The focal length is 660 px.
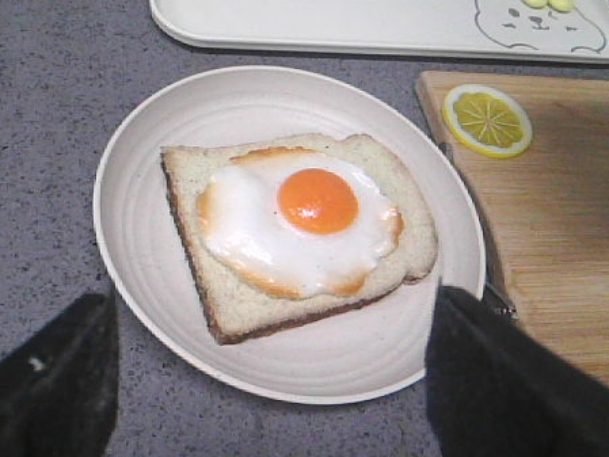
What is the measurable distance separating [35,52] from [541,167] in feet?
1.020

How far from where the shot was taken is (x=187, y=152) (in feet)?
1.123

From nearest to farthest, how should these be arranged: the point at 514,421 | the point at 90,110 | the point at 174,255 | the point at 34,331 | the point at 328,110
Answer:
the point at 514,421, the point at 34,331, the point at 174,255, the point at 90,110, the point at 328,110

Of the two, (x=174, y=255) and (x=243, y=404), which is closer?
(x=243, y=404)

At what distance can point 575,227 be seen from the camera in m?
0.393

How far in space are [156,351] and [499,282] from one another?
7.13 inches

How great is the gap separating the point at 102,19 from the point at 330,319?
0.237 meters

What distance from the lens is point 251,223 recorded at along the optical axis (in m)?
0.320

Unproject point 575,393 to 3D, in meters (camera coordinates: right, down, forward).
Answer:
(0.031, 0.019, 0.081)

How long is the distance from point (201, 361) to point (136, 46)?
216 millimetres

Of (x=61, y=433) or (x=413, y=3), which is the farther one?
(x=413, y=3)

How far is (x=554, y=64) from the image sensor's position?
504 mm

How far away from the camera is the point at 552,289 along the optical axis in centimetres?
36.1

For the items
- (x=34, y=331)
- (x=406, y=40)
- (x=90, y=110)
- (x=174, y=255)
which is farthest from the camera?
(x=406, y=40)

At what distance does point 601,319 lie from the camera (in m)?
0.359

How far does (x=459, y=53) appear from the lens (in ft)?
1.542

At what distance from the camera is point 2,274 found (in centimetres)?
29.9

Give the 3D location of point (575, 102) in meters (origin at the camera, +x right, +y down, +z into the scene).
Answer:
(0.184, -0.086, 0.460)

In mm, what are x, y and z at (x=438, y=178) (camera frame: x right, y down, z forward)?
(75, -28, 376)

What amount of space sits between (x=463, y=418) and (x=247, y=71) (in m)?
0.307

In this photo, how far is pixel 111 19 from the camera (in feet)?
1.340

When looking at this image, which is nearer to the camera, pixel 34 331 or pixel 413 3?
pixel 34 331

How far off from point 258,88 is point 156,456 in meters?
0.207
